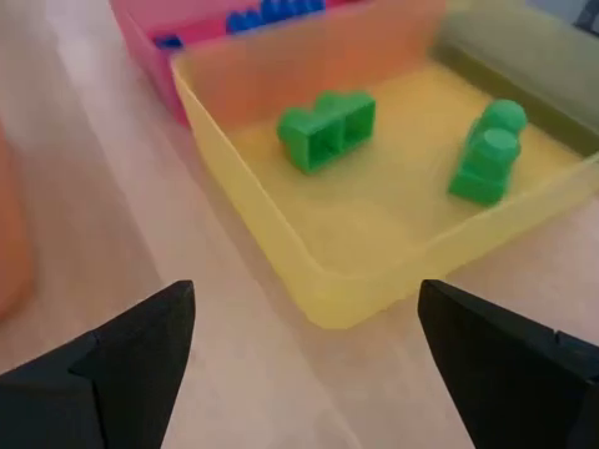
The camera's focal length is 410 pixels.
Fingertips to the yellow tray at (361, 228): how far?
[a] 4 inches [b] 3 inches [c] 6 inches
[c]
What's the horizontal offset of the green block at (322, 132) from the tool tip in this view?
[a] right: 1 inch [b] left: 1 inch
[a]
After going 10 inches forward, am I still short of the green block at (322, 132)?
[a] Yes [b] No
[b]
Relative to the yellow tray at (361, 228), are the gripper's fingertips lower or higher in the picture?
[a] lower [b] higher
[a]
